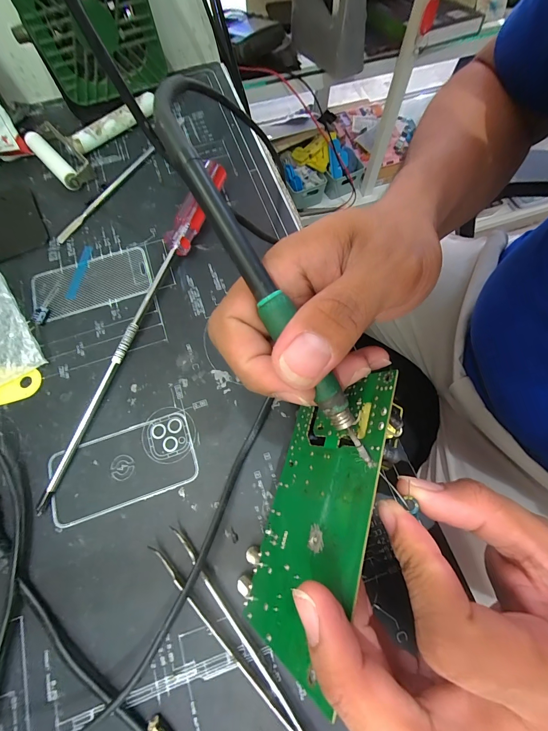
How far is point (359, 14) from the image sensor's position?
0.53 metres

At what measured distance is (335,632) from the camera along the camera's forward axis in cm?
9.8

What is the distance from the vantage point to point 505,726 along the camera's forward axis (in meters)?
0.10

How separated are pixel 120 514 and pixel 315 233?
0.19 m

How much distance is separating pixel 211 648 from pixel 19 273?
29.4 cm

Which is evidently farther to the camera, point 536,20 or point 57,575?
point 536,20

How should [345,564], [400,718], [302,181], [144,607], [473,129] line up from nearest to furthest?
[400,718] < [345,564] < [144,607] < [473,129] < [302,181]

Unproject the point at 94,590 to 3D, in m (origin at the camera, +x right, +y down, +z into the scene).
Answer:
(-0.103, 0.129, 0.179)

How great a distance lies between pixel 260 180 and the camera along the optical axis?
0.906 feet

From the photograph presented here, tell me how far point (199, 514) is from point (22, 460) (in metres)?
0.12

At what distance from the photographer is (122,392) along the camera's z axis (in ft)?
0.71

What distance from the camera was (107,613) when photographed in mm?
176

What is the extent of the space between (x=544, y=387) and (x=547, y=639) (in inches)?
8.04

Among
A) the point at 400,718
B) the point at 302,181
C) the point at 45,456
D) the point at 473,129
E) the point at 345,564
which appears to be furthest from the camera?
the point at 302,181

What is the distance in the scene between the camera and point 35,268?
25.2 centimetres

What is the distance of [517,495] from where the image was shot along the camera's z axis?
0.34m

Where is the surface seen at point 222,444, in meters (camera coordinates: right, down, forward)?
(-0.034, 0.052, 0.203)

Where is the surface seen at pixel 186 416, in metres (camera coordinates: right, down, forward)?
(-0.059, 0.034, 0.210)

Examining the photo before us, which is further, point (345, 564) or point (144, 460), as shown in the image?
point (144, 460)

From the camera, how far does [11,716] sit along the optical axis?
159 millimetres

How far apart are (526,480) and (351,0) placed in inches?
29.53

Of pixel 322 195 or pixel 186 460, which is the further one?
pixel 322 195

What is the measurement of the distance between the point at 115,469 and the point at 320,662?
157 millimetres
